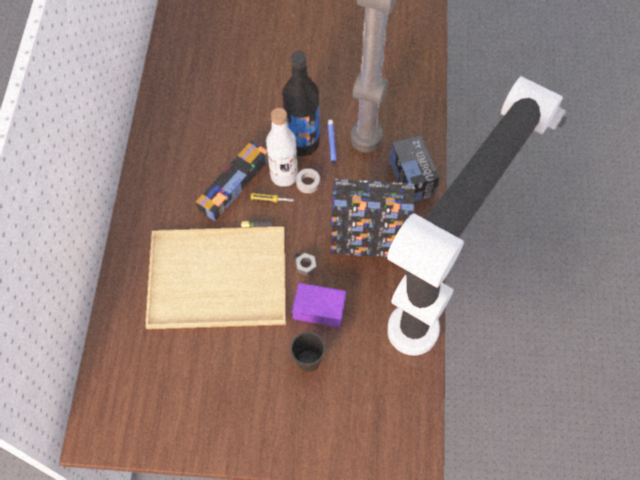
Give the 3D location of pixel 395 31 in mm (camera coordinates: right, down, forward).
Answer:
(185, -510, 1979)

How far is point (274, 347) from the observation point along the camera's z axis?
1624mm

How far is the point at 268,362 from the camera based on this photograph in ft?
5.283

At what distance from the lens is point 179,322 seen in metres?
1.646

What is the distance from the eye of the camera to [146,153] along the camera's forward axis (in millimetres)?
1828

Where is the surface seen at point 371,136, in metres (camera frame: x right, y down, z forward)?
(0.114, -0.230, 1.794)

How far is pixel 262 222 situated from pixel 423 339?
424mm

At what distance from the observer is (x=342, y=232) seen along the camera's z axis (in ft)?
5.319

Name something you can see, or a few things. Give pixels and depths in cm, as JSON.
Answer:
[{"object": "tray", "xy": [216, 278], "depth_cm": 168.8}, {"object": "cup", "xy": [307, 351], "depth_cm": 161.6}]

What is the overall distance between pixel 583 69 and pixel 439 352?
1.510 metres

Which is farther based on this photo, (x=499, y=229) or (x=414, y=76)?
(x=499, y=229)

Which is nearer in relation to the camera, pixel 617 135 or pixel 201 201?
pixel 201 201

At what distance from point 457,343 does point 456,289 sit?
0.166 metres

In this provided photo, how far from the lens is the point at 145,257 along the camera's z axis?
1.714 m

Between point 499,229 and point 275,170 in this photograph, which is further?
point 499,229

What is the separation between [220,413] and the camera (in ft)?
5.137

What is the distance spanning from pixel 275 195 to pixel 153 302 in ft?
1.138

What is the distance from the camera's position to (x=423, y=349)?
1.589 metres
